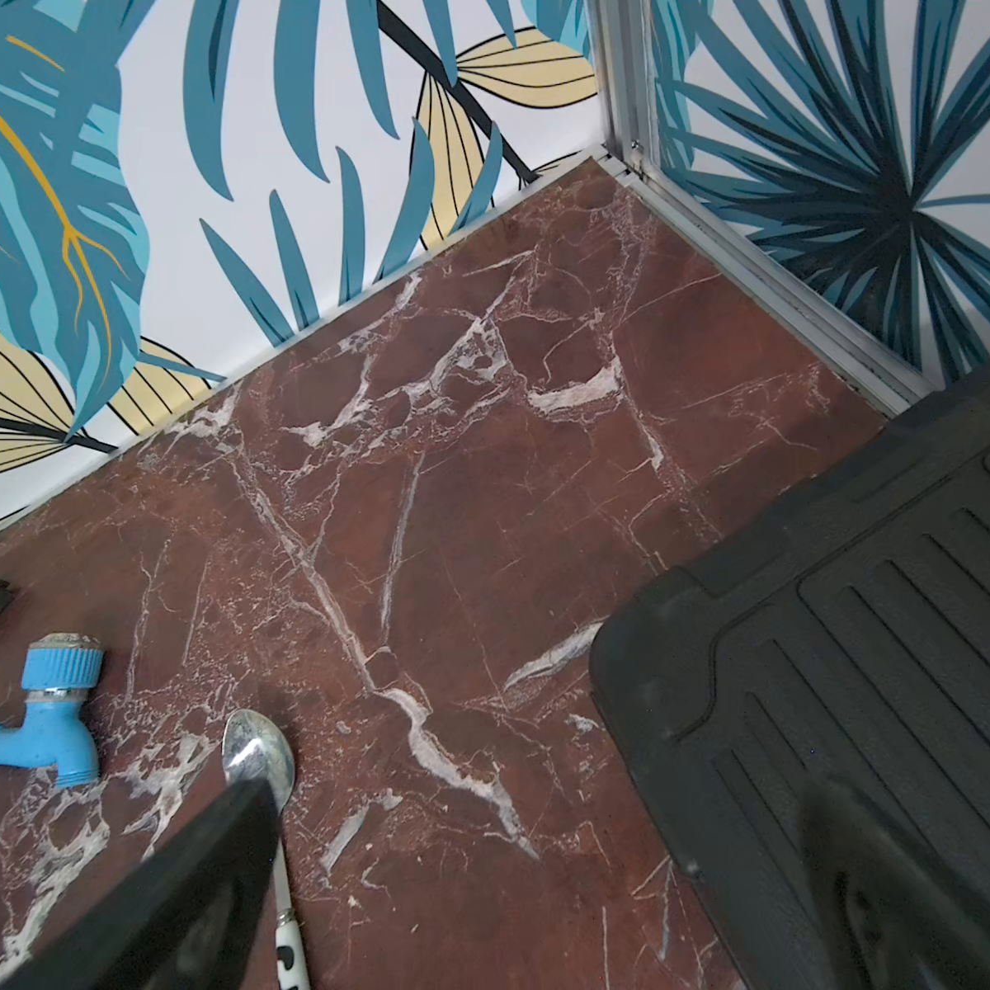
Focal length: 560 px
Looking down from my wrist, is the blue plastic tap off to my left?
=> Yes.
Project the fingertip-to-blue plastic tap vector onto the approach axis: how long is it?
=> 16.5 cm.
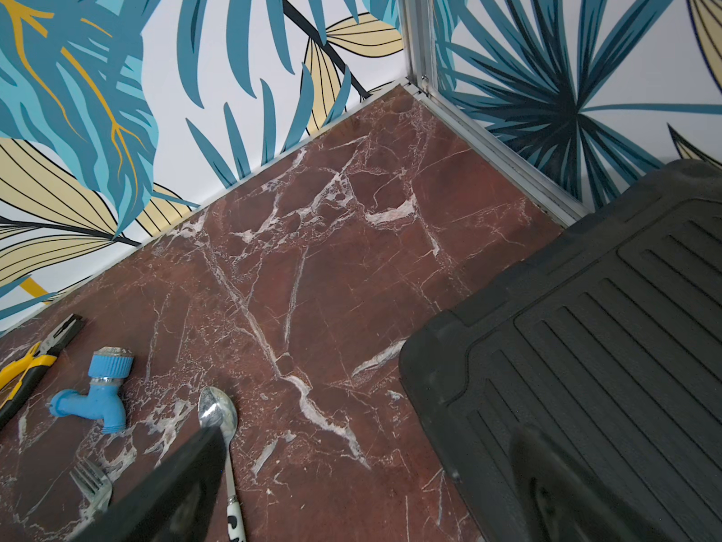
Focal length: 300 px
Looking down from my wrist, is the blue plastic tap off to my left?
=> Yes.
Project the fingertip-to-blue plastic tap vector onto the approach axis: how long is it?
=> 16.6 cm.
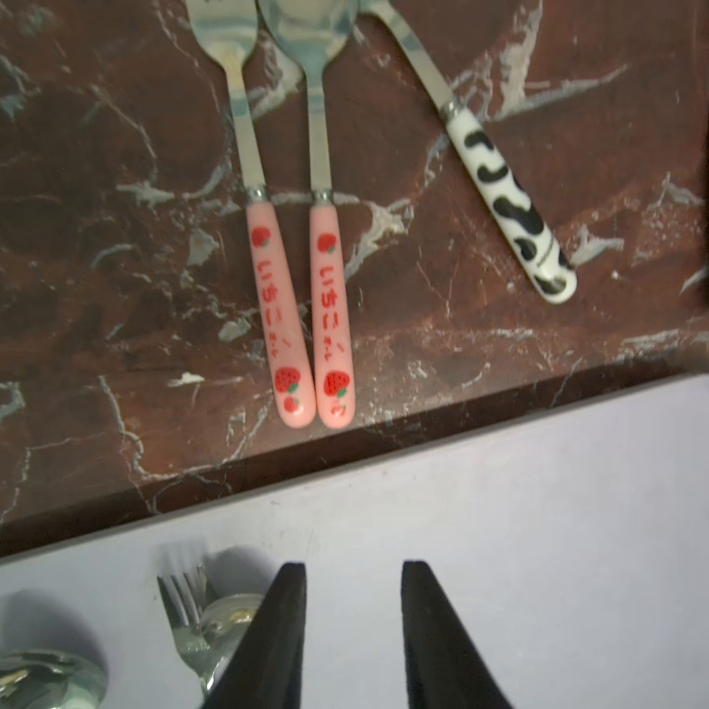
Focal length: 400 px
Looking down from my wrist, is the spoon @ (x=32, y=677) off to my left?
=> Yes.
Project the fingertip-to-cow-patterned utensil @ (x=528, y=234) vector onto the approach axis: how long is it?
=> 9.7 cm.
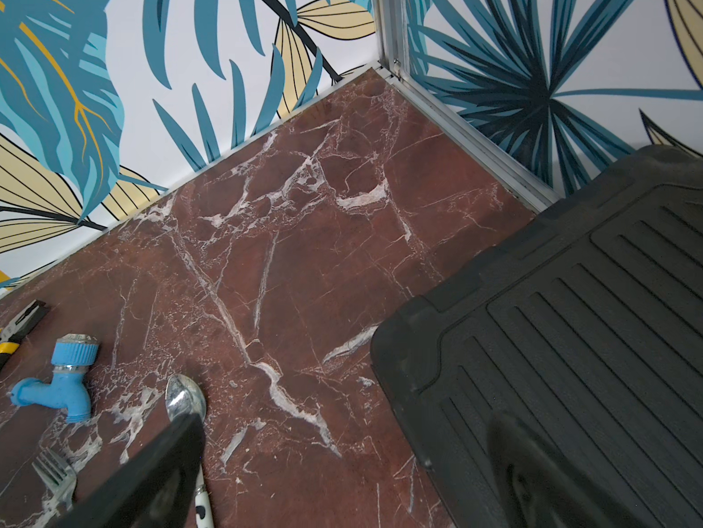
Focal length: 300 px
Looking down from my wrist, is the blue plastic tap off to my left?
=> Yes.
Project the fingertip-to-blue plastic tap vector onto the approach axis: how long is it?
=> 15.7 cm.
